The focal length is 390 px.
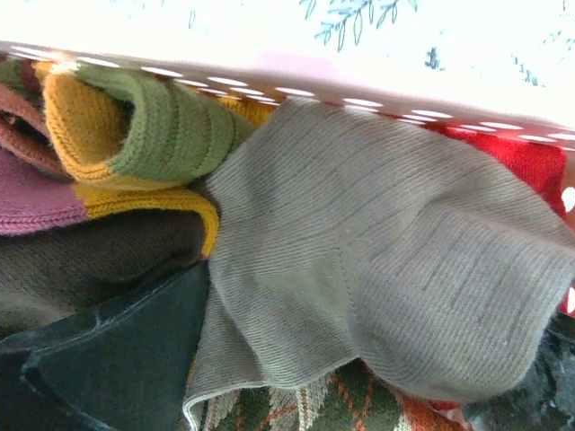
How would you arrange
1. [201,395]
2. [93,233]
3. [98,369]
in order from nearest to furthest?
[98,369]
[93,233]
[201,395]

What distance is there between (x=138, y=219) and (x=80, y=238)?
0.015 meters

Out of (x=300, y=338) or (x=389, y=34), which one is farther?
(x=389, y=34)

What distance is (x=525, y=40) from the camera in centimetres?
13.2

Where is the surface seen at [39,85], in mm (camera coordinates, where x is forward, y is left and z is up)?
(112, 67, 35)

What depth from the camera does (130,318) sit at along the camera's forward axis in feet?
0.307

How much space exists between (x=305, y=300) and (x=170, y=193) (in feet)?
0.158

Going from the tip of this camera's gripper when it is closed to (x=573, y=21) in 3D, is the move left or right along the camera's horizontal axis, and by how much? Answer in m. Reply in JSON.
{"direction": "right", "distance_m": 0.088}

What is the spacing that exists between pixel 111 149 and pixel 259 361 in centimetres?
7.7

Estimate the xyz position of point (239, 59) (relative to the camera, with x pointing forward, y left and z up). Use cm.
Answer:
(6.8, 0.8, 2.7)

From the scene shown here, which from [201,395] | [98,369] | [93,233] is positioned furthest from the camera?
[201,395]

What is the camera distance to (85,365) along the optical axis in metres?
0.076

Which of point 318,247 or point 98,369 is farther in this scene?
point 318,247

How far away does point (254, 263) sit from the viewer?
0.118 metres

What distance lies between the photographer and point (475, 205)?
0.306 feet

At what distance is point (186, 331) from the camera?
125 millimetres

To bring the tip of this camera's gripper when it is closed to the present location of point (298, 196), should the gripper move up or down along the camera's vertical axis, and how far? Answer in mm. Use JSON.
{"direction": "up", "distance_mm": 25}

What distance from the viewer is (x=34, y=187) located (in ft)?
0.333

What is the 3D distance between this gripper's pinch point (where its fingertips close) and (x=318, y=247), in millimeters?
45

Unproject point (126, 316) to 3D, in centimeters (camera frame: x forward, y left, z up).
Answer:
(9.3, 3.7, -2.3)

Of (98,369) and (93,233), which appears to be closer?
(98,369)

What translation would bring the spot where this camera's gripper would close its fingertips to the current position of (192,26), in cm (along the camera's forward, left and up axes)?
(0.4, 4.9, 9.2)

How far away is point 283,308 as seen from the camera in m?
0.117

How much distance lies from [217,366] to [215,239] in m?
0.042

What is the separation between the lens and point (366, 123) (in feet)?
0.322

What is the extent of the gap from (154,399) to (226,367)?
28 mm

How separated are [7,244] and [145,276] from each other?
32 millimetres
